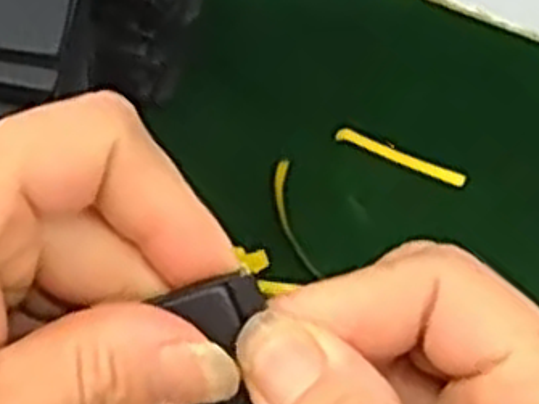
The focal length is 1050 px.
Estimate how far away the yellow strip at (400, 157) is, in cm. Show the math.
Opposite edges: (335, 132), (465, 184)
Real size: about 4.1 cm
Size in pixels = sqrt((465 - 335)^2 + (184 - 132)^2) = 140 px
Depth = focal length * real size / size in pixels = 1050 * 4.1 / 140 = 30.8 cm
